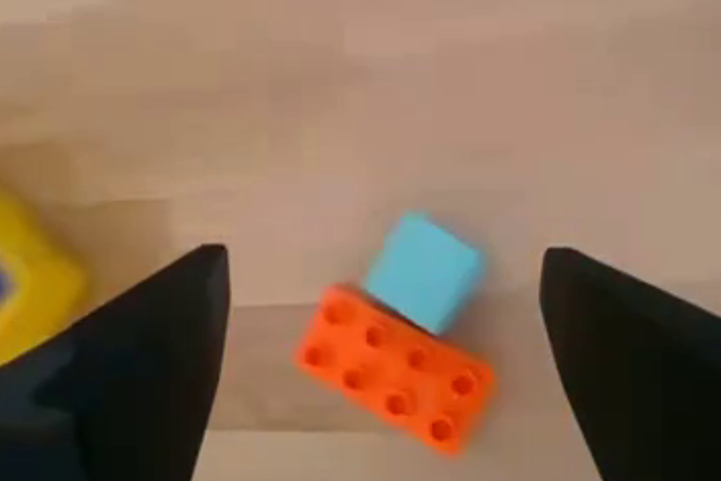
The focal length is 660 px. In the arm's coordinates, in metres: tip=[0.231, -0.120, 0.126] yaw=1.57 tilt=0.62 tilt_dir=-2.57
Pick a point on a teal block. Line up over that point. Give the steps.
Teal block: at (420, 273)
Spot straight below the gripper: (498, 258)
Error right in the image: about -0.022 m
Error up in the image: about -0.005 m
Image right, in the arm's axes = (cos(yaw), sin(yaw)) = (cos(1.57), sin(1.57)) = (0.001, 1.000)
Image up, in the arm's axes = (-sin(yaw), cos(yaw)) = (-1.000, 0.001)
Move = error right * image right + error up * image up = -0.022 * (0.001, 1.000) + (-0.005) * (-1.000, 0.001) = (0.005, -0.022) m
New position = tip + move = (0.231, -0.120) + (0.005, -0.022) = (0.236, -0.142) m
Length of the move = sqrt(0.005^2 + (-0.022)^2) = 0.023 m
Already lined up (within 0.02 m)? 0.023 >= 0.02, so no
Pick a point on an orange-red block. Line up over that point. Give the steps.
Orange-red block: at (396, 371)
Spot straight below the gripper: (498, 258)
Error right in the image: about -0.034 m
Error up in the image: about -0.038 m
Image right, in the arm's axes = (cos(yaw), sin(yaw)) = (cos(1.57), sin(1.57)) = (0.001, 1.000)
Image up, in the arm's axes = (-sin(yaw), cos(yaw)) = (-1.000, 0.001)
Move = error right * image right + error up * image up = -0.034 * (0.001, 1.000) + (-0.038) * (-1.000, 0.001) = (0.038, -0.034) m
New position = tip + move = (0.231, -0.120) + (0.038, -0.034) = (0.269, -0.154) m
Length of the move = sqrt(0.038^2 + (-0.034)^2) = 0.051 m
Already lined up (within 0.02 m)? 0.051 >= 0.02, so no
